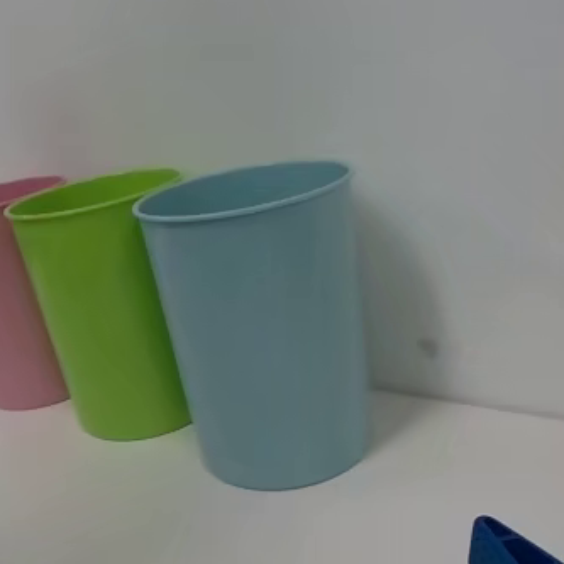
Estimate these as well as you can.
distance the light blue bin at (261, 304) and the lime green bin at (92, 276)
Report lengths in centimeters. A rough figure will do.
Roughly 17 cm
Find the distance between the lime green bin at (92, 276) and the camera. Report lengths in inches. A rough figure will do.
Roughly 22 in
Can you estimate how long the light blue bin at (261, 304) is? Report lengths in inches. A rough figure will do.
Roughly 10 in
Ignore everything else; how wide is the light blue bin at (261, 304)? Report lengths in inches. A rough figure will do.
Roughly 6 in
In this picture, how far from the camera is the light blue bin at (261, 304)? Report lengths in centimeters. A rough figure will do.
Roughly 45 cm
